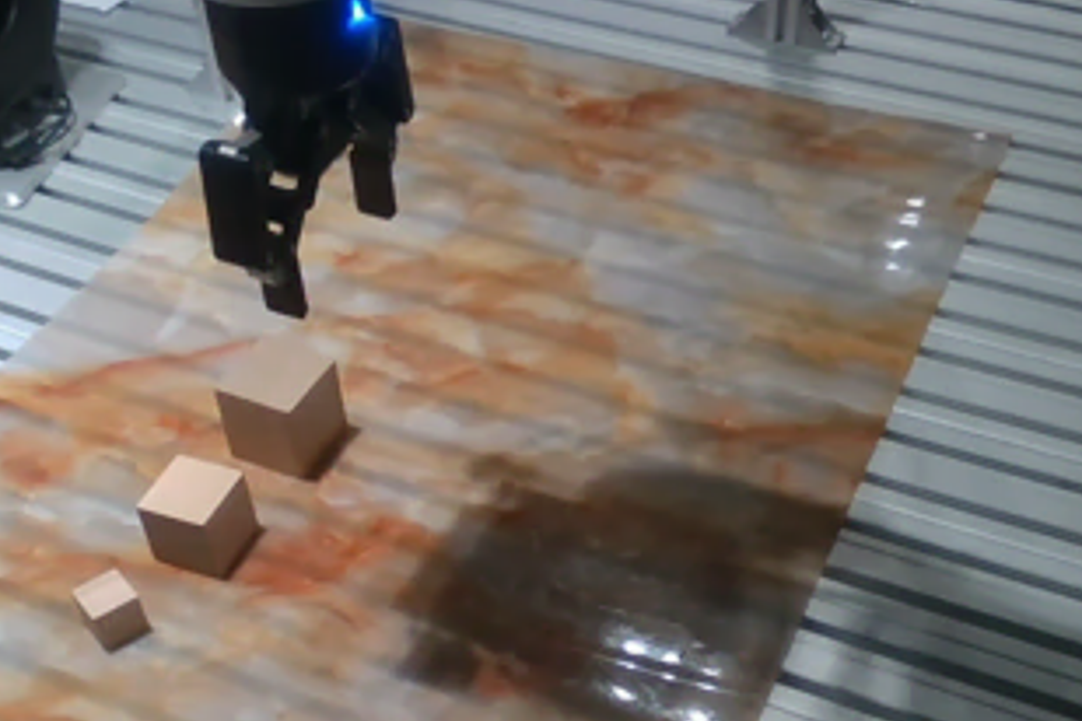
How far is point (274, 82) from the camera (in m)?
0.720
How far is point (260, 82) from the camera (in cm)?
72.2
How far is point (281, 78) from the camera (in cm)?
71.8
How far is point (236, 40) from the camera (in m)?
0.712
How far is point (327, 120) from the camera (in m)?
0.752
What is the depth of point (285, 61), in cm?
71.2
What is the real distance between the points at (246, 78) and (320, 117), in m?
0.043
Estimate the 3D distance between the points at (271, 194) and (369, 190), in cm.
9.7
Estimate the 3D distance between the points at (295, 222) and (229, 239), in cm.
3.3
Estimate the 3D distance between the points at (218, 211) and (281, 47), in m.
0.081
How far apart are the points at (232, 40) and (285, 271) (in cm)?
11.3
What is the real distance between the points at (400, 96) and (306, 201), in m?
0.098
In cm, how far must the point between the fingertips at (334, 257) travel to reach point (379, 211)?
4.3
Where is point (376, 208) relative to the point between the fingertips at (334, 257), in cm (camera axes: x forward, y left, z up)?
2.2, -2.0, 3.1
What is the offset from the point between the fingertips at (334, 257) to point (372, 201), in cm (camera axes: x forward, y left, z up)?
2.0, -1.8, 3.4
